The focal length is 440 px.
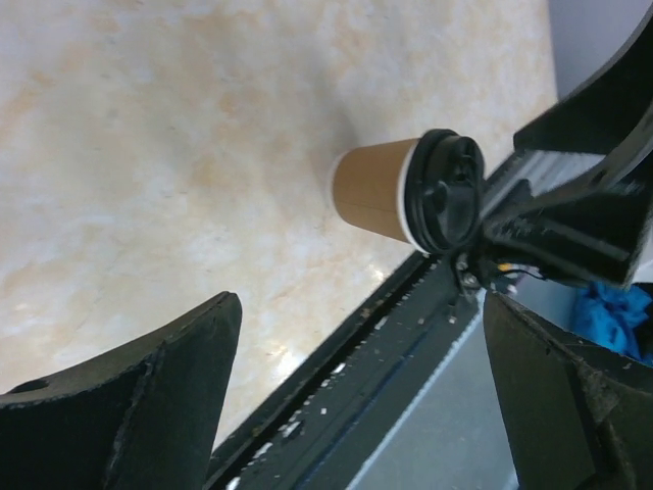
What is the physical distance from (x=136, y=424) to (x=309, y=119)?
11.38 inches

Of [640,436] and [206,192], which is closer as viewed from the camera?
[640,436]

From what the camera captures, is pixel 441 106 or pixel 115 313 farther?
pixel 441 106

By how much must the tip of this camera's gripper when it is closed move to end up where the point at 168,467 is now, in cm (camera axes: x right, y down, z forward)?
(-4.6, 2.9, -5.0)

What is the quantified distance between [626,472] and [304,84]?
31.8cm

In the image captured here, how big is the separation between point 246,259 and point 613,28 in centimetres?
62.7

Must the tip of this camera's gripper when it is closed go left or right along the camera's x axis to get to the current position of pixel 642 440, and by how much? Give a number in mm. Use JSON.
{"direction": "right", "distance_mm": 34}

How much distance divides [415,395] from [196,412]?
1.353 feet

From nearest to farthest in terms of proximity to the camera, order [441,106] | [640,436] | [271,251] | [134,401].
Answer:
[640,436], [134,401], [271,251], [441,106]

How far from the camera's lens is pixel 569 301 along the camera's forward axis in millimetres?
783

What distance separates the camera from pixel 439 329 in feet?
1.632

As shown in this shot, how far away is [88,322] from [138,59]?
152 mm

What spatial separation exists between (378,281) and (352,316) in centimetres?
4.4

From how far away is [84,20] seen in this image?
23.7 cm

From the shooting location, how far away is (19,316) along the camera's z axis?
23.8cm

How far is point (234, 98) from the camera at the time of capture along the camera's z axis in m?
0.299

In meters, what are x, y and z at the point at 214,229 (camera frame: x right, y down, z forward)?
(-0.075, -0.011, 0.304)

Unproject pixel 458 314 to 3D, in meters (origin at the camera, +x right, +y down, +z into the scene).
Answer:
(0.159, 0.084, 0.518)

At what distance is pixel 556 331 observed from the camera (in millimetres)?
102

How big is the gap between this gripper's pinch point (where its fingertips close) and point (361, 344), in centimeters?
28.2

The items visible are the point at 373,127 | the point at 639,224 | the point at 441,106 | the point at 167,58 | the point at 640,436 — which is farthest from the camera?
the point at 441,106

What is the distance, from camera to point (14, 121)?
22.5cm

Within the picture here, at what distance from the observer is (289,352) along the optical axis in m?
0.363

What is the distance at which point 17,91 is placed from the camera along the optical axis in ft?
0.736

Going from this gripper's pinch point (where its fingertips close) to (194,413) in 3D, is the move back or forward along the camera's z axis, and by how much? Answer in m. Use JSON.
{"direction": "back", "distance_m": 0.037}

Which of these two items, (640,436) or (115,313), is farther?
(115,313)

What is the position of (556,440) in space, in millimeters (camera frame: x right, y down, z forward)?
(49, 41, 89)
